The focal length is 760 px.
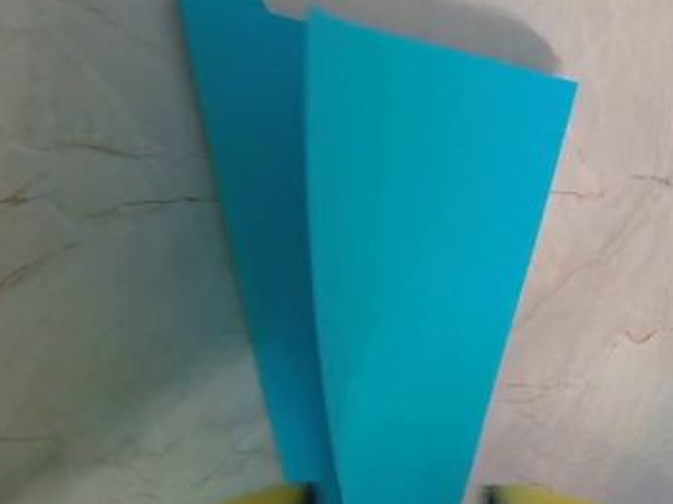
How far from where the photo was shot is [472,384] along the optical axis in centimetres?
15.8

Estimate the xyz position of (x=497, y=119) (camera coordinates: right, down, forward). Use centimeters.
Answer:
(2.9, -2.4, 13.4)

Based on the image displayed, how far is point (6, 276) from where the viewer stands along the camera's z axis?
0.09 metres

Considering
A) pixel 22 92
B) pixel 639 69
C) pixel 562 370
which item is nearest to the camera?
pixel 22 92

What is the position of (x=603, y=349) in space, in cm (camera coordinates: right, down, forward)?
(7.6, 2.8, 20.9)

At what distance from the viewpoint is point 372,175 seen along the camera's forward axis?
116 mm

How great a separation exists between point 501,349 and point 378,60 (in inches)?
3.02

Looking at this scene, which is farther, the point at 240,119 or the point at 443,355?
the point at 443,355

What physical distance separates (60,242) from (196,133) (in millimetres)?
22

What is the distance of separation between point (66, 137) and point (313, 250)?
0.131 ft

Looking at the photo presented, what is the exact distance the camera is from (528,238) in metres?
0.15

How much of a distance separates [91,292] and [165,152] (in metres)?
0.02

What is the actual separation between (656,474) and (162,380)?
24.0cm

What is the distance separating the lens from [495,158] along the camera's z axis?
0.449ft

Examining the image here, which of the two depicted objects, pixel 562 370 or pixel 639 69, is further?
pixel 562 370

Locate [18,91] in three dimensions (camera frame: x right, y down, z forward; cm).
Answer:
(-3.4, -1.7, 8.3)

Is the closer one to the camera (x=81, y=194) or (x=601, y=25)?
(x=81, y=194)

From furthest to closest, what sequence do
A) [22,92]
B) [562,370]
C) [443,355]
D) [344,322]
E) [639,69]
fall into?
[562,370] > [639,69] > [443,355] > [344,322] > [22,92]

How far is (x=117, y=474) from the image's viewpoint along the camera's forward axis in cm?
10.9

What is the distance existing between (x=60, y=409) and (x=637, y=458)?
222 millimetres

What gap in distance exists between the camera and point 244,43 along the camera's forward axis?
97mm

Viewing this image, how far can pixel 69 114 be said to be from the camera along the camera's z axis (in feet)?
0.29

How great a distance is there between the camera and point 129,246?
0.10 meters
